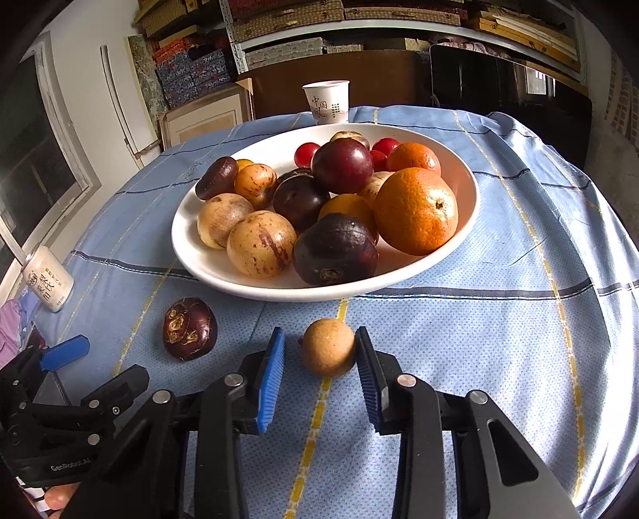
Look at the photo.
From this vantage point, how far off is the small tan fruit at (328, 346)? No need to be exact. 11 centimetres
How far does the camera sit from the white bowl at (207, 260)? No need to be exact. 16 centimetres
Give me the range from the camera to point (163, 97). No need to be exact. 104 centimetres
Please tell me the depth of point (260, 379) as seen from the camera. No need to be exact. 8 centimetres
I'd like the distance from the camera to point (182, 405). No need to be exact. 6 centimetres
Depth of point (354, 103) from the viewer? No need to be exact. 95 centimetres
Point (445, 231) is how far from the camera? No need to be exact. 11 centimetres
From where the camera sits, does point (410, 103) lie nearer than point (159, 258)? no
